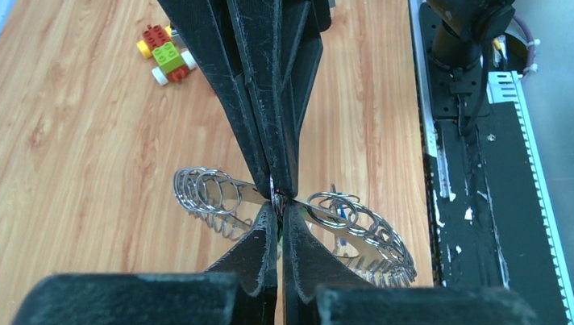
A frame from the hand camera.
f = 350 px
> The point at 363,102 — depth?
48.2 cm.
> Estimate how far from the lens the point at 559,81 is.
46.1 cm.
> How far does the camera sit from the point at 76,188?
47.7 cm.
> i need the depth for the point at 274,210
13.2 cm.
